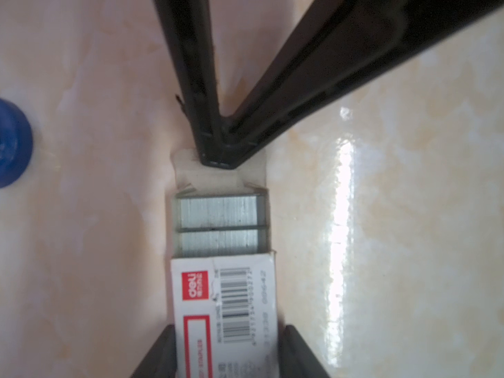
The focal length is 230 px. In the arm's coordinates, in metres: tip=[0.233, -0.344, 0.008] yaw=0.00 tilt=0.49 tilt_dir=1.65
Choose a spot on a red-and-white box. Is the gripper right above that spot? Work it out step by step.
Red-and-white box: pixel (224, 289)
Where the gripper would land: (227, 339)
Gap right in the image ~ -0.001 m
Gap up in the image ~ 0.023 m
Image right, in the arm's axes = (cos(yaw), sin(yaw)) = (cos(0.00), sin(0.00)) = (1.000, 0.000)
Image up, in the arm's axes = (-sin(yaw), cos(yaw)) = (0.000, 1.000)
Move = gap right * image right + gap up * image up = -0.001 * (1.000, 0.000) + 0.023 * (0.000, 1.000) = (-0.001, 0.023) m
Target = tip + move = (0.233, -0.344) + (-0.001, 0.023) = (0.232, -0.321) m
Distance to move = sqrt((-0.001)**2 + 0.023**2) = 0.023 m
Lined up (within 0.02 m)? 0.023 >= 0.02, so no
